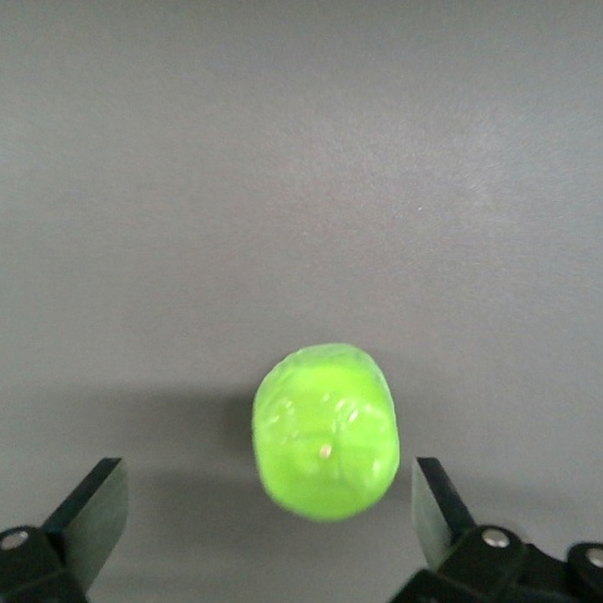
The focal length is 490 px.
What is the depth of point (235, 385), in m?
0.254
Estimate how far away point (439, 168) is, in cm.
24.6
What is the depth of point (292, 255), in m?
0.251
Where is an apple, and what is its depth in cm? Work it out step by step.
Pixel: (327, 431)
Edges: (252, 443), (395, 423)
Size in the image = sqrt((395 - 252)^2 + (443 - 423)^2) = 144 px
Physical size: about 5.9 cm
Distance = focal length * physical size / size in the image = 490 * 5.9 / 144 = 20.1 cm
